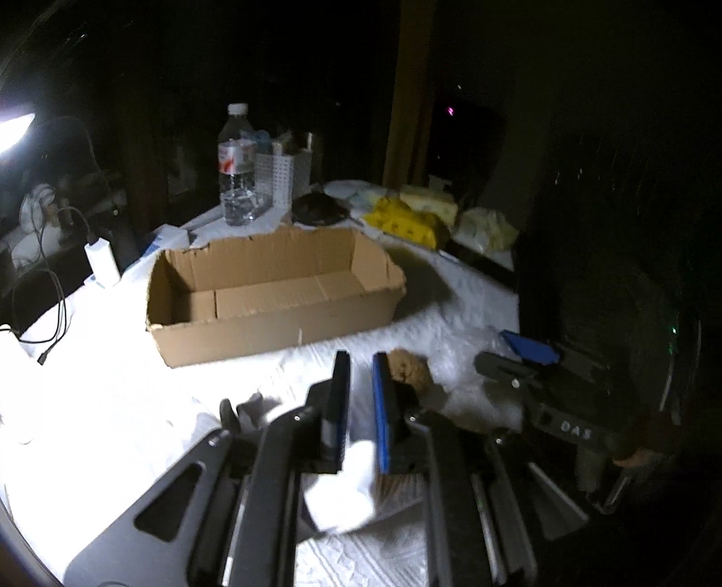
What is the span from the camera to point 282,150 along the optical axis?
18.72 inches

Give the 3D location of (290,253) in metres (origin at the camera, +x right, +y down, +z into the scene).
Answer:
(-0.088, -0.048, 0.344)

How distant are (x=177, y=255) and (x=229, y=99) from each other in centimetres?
39.2

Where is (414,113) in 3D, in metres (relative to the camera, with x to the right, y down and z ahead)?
(0.187, -0.604, 0.789)

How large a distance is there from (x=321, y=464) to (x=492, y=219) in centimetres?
58.7

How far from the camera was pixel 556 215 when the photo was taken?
5.411ft

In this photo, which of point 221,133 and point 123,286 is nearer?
point 123,286

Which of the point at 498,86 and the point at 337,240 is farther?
the point at 498,86

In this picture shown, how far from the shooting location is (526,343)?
0.663 ft

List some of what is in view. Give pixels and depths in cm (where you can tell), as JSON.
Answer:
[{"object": "white perforated basket", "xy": [282, 174], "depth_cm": 50.6}, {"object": "open brown cardboard box", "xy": [275, 294], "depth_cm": 33.7}, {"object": "clear plastic water bottle", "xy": [236, 167]}]

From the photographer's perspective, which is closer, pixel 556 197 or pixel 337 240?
pixel 337 240

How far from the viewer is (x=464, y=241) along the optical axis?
542mm

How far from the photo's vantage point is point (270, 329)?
241 millimetres

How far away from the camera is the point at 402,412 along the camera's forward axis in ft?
0.28

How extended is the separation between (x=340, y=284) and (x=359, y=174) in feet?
2.42

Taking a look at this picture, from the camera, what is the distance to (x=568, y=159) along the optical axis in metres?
1.49

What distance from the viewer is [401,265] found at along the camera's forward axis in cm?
43.9

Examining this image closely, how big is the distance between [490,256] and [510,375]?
1.363 ft
